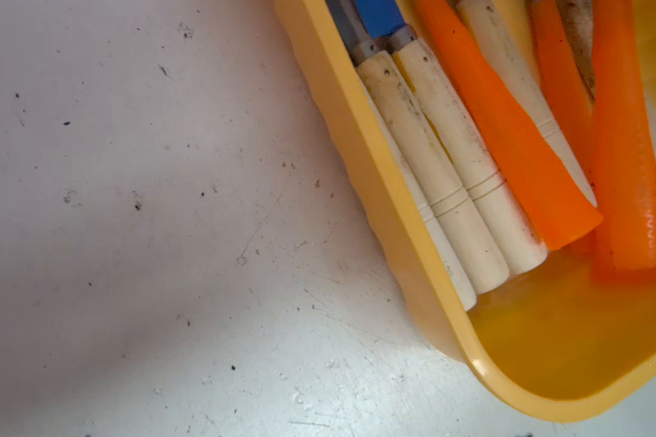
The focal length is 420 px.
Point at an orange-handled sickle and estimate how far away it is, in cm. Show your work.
Position in the image: (560, 212)
Endpoints: (419, 16), (579, 237)
Span in pixels = √((579 - 419)² + (237 - 16)²) = 273 px
Physical span ≈ 13.8 cm
Distance from the camera = focal length · physical span / span in pixels = 420 · 13.8 / 273 = 21.2 cm
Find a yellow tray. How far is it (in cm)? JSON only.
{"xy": [564, 344], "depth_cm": 19.8}
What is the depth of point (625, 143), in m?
0.22
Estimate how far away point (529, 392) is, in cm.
15.8
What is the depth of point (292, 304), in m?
0.21
